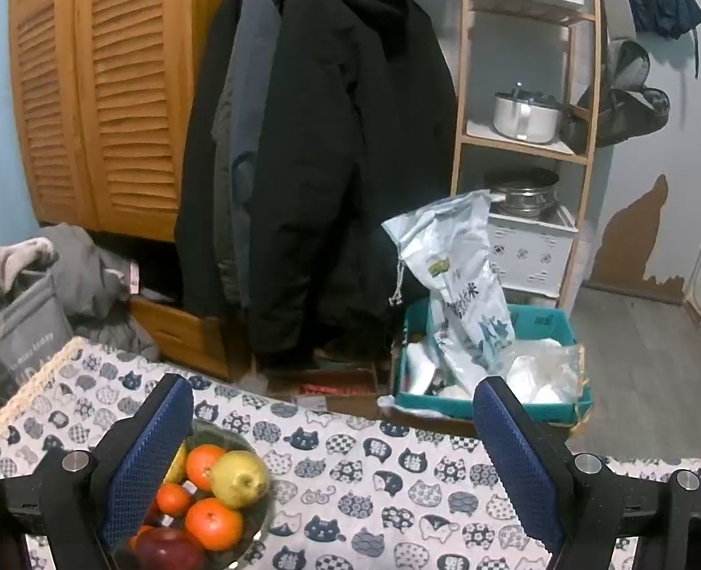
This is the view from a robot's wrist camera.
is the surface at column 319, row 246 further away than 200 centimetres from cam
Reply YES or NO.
NO
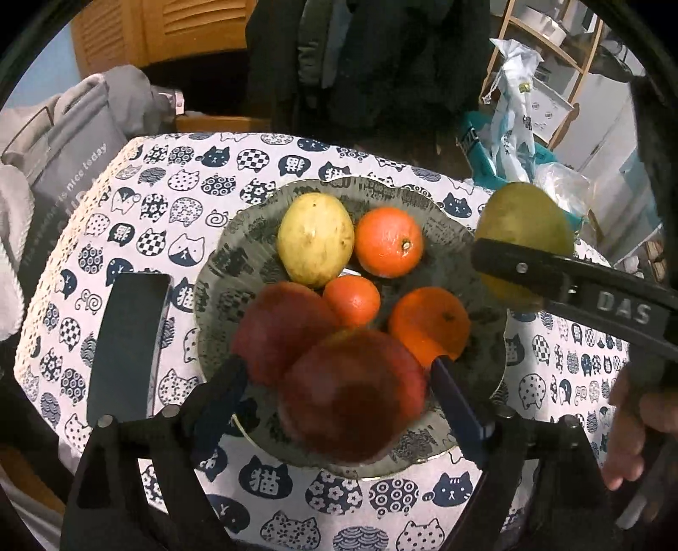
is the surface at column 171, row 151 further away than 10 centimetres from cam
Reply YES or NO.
YES
